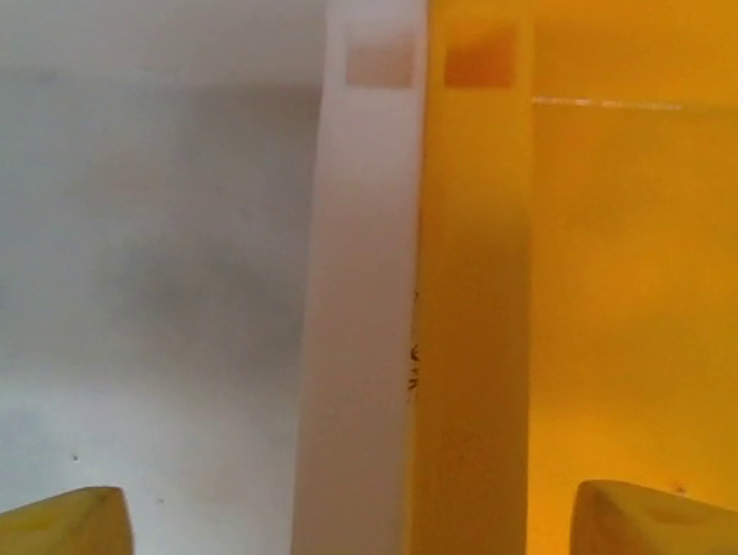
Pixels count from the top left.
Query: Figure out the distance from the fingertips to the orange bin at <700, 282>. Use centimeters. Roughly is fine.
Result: about 9cm
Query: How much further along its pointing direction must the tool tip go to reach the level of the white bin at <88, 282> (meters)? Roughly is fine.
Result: about 0.06m
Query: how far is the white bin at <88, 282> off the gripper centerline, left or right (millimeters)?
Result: left 55mm
